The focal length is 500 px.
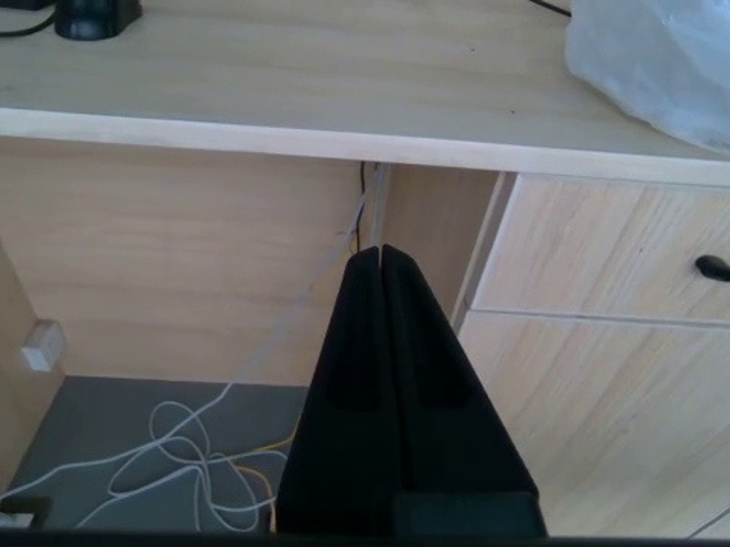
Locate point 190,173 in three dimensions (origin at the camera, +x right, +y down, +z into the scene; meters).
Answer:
(-0.290, -0.166, 0.819)

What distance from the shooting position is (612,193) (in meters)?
0.333

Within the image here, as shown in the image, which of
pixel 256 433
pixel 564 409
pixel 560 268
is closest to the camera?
pixel 560 268

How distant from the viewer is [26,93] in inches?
11.30

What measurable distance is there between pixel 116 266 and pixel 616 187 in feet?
2.911

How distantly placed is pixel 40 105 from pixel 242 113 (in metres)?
0.115

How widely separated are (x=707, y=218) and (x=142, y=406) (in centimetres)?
113.3

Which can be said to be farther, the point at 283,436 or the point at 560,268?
the point at 283,436

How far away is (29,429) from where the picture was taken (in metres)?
1.011

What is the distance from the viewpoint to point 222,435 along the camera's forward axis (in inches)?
43.21

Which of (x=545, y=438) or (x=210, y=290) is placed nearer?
(x=545, y=438)

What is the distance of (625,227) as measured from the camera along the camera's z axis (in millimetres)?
351

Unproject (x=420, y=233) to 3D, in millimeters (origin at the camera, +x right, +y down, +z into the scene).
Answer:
(66, -44, 566)

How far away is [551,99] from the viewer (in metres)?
0.371

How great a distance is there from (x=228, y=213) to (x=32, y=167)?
321 millimetres

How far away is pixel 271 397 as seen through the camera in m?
1.179

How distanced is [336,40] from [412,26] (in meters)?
0.098

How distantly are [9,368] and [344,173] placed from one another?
75.2 centimetres

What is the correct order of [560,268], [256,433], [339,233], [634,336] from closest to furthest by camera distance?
[560,268], [634,336], [339,233], [256,433]

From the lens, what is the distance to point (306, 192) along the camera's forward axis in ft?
2.831

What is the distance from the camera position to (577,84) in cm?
40.2

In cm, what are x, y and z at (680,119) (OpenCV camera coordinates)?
(20.7, -10.1, 32.6)

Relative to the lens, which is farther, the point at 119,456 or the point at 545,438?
the point at 119,456
